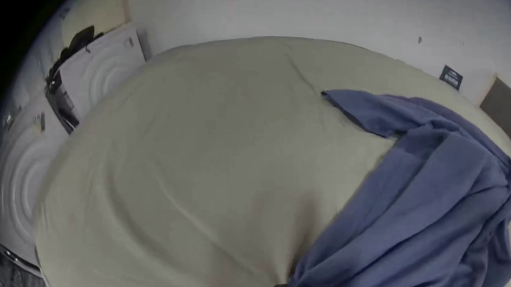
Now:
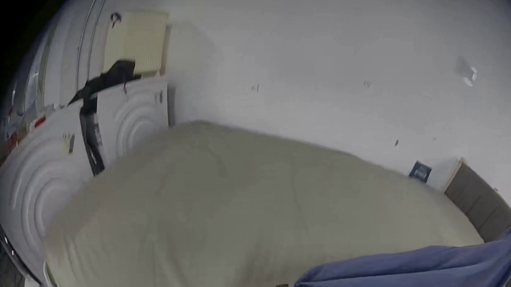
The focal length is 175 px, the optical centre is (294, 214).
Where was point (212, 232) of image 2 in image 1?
[161, 114]
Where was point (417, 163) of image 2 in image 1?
[446, 67]
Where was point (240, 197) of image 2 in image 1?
[211, 73]
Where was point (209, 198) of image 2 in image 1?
[169, 86]
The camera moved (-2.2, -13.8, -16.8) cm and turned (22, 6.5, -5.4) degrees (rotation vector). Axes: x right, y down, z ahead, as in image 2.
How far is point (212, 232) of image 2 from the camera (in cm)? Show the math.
Same point in image 1: (161, 114)
Lens distortion: too large to triangulate
Depth by eye ≈ 37.9 cm
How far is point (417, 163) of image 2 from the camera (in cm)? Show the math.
Same point in image 1: (446, 67)
Lens distortion: too large to triangulate
Depth by eye ≈ 105.0 cm
